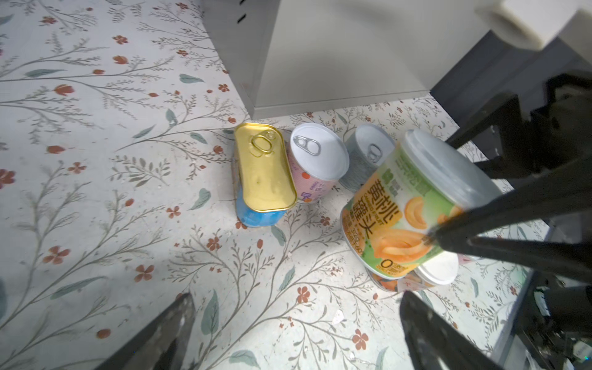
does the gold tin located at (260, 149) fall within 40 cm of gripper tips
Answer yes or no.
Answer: Yes
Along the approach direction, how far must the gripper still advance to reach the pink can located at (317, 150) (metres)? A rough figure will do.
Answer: ~0.17 m
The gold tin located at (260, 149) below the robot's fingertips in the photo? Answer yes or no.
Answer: No
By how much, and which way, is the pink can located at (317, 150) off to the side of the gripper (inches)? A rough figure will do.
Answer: Right by 1 in
